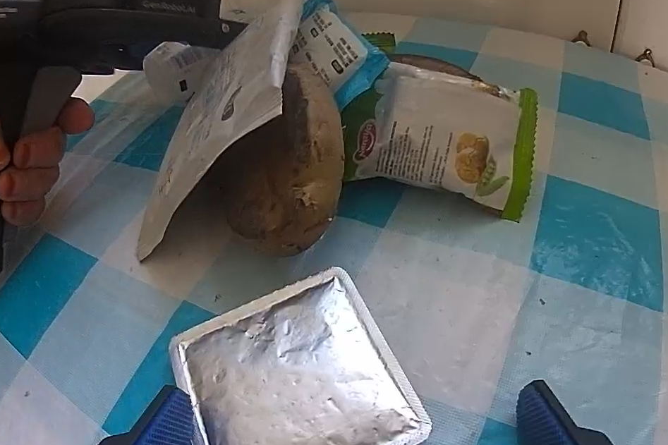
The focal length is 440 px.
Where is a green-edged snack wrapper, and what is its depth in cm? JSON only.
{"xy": [448, 143], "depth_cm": 15.3}
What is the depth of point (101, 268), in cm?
16.6
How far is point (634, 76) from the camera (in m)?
0.23
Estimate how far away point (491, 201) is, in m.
0.16
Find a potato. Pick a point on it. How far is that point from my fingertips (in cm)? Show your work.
Where the fingertips would meet: at (362, 391), depth ≈ 12.9 cm
Potato: at (289, 171), depth ≈ 13.4 cm
Forward = object depth - fingertip depth = 13.4 - 12.9 = 0.5 cm
Right of the fingertips ≈ -2.3 cm
Down from the fingertips ≈ -6.8 cm
Total distance = √(forward² + right² + down²) = √(0.5² + (-2.3)² + (-6.8)²) = 7.2 cm
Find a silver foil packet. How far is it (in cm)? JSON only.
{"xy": [296, 393], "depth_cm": 11.8}
